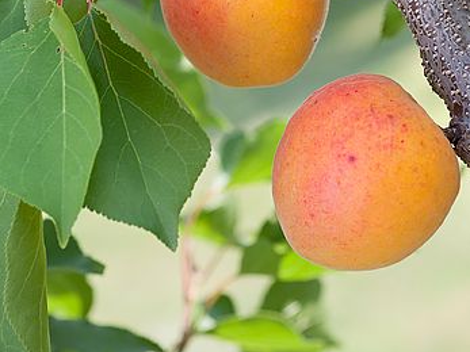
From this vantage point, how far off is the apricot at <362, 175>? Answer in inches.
About 19.6 in.
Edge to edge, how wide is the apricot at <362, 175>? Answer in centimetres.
About 4.9 cm.
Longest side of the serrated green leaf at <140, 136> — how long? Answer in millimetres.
About 70 mm.
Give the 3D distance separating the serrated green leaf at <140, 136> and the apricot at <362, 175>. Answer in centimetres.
About 7.4 cm.
